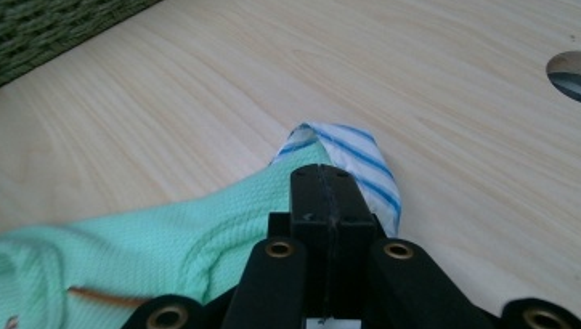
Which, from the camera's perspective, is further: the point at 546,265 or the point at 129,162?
the point at 129,162

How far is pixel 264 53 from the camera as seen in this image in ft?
0.807

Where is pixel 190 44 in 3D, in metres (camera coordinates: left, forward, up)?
(0.075, 0.258, 0.090)

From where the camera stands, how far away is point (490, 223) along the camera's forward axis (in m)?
0.168

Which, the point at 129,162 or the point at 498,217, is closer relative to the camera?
the point at 498,217

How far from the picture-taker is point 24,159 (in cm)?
20.9

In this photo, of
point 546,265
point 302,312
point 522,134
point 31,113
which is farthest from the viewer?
point 31,113

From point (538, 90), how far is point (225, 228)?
0.200 metres

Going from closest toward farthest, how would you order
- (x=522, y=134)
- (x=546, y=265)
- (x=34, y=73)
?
1. (x=546, y=265)
2. (x=522, y=134)
3. (x=34, y=73)

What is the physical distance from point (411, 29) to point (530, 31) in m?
0.078

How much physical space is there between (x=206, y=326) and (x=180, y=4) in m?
0.293

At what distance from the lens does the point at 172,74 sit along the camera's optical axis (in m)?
0.241

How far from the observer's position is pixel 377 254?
68 mm

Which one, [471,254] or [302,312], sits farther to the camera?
[471,254]

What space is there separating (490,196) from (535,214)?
21 mm

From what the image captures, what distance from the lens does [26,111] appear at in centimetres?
23.2

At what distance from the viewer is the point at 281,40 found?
25.2cm

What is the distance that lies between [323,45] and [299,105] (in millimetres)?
58

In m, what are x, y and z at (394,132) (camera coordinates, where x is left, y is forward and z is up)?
(-0.059, 0.201, 0.018)

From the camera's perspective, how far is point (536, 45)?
232 mm

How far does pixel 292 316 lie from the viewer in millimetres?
52

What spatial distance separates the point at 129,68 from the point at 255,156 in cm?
12.6

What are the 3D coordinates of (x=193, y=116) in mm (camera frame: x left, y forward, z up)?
(61, 218, 30)
